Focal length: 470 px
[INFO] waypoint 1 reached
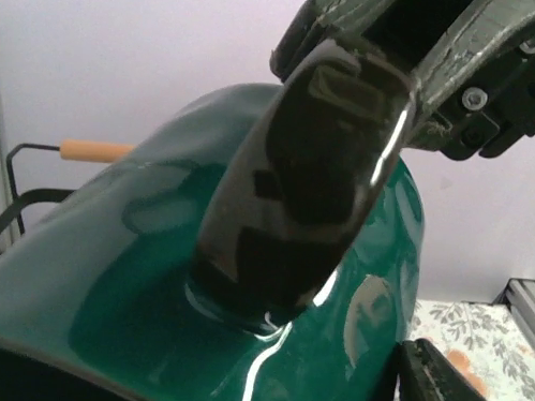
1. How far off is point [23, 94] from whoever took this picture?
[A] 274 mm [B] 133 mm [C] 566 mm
[C]
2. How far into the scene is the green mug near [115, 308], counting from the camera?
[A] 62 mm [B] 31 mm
[A]
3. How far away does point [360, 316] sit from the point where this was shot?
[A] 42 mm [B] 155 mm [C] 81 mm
[C]
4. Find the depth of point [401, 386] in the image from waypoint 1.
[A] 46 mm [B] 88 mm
[B]
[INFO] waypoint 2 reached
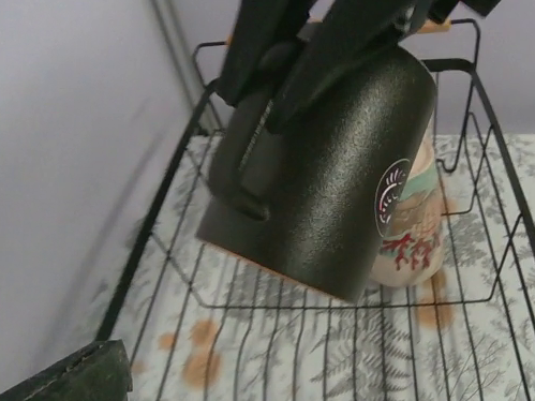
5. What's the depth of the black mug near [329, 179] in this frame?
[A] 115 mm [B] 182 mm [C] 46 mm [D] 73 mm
[B]
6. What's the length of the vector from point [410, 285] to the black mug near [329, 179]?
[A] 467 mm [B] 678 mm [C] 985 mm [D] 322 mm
[D]
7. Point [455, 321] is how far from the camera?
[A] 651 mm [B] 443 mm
[B]
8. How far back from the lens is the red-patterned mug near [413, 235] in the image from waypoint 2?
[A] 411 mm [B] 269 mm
[A]
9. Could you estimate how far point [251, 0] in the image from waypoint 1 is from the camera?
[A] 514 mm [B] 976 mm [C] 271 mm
[A]
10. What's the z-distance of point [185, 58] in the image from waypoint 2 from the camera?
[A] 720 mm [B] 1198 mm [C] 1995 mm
[A]
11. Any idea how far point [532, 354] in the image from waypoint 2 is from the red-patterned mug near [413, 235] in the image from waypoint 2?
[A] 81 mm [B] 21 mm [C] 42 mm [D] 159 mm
[D]
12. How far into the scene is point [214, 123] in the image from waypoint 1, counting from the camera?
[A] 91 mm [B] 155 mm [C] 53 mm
[A]
